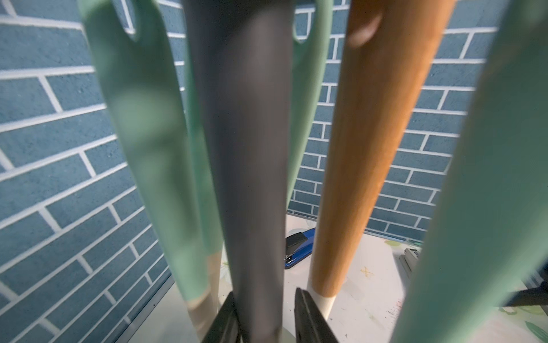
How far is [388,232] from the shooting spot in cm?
55.8

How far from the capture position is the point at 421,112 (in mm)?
400

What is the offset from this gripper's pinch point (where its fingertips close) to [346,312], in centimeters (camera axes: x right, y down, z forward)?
(14.9, 17.6, 26.7)

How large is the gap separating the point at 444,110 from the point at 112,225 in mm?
630

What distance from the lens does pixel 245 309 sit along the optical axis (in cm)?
7.3

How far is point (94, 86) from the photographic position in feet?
0.78

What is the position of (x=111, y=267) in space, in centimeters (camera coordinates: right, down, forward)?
(-24.7, 12.2, 30.3)

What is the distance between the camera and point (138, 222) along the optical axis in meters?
0.33

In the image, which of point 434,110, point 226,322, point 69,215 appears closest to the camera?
point 226,322

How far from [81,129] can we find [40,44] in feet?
0.27

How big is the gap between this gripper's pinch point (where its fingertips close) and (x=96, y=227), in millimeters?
300

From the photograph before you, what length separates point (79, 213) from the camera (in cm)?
25.0

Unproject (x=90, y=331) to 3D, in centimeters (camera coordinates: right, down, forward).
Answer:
(-26.9, 21.0, 29.0)

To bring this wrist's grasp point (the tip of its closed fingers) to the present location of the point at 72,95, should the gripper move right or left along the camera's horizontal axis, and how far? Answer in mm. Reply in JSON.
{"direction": "left", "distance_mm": 226}

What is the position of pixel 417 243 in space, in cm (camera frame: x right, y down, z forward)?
(42.1, 15.6, 53.8)

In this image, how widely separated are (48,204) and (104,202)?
58 millimetres

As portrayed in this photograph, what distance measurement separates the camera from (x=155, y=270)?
38.7cm

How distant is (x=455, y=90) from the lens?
1.203 ft

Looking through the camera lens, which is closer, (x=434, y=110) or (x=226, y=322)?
(x=226, y=322)

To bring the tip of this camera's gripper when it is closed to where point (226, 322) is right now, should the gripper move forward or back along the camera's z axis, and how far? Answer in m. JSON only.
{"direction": "back", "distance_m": 0.029}

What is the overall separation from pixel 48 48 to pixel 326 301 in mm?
333

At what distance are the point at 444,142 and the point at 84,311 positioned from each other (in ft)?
2.31

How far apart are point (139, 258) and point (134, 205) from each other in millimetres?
98

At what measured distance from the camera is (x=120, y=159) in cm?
28.4

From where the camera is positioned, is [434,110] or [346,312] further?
[434,110]

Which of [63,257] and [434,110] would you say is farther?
[434,110]

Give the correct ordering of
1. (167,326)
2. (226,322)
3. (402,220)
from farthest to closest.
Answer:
(402,220) → (167,326) → (226,322)
